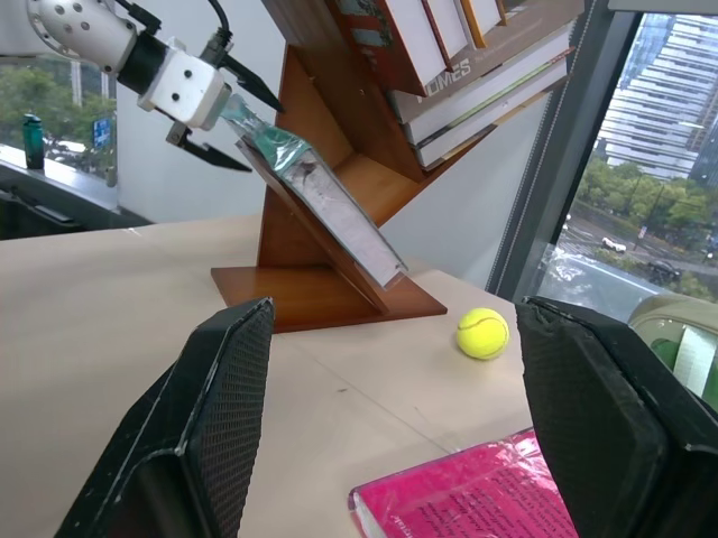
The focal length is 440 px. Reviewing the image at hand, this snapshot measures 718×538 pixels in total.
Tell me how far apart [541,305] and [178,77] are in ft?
1.21

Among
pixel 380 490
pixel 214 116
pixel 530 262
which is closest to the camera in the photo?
pixel 380 490

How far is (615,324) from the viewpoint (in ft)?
0.25

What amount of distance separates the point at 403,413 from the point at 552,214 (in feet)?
1.94

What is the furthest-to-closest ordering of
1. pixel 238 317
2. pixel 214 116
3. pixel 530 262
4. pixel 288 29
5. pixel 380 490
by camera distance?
pixel 530 262 > pixel 288 29 > pixel 214 116 > pixel 380 490 > pixel 238 317

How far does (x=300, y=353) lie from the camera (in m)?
0.46

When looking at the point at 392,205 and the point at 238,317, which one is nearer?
the point at 238,317

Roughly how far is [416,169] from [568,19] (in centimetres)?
20.6

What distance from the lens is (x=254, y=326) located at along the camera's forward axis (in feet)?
0.30

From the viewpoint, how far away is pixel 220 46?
388mm

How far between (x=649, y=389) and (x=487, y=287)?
793mm

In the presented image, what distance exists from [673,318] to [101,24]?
20.47 inches

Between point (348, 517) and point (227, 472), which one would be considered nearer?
point (227, 472)

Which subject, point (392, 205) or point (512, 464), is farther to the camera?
point (392, 205)

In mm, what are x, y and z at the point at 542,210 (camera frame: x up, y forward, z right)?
(107, 809, 345)

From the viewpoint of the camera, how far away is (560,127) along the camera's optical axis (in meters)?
0.75

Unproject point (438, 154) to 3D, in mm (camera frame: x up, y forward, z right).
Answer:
(128, 495, 94)

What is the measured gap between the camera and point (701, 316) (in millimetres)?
356

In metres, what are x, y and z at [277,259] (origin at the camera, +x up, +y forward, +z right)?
(0.013, 0.619, -0.105)

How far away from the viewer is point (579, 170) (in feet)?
2.73

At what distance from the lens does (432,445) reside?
36.9 cm

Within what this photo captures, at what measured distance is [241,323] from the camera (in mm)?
87

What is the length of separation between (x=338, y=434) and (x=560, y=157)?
0.64m
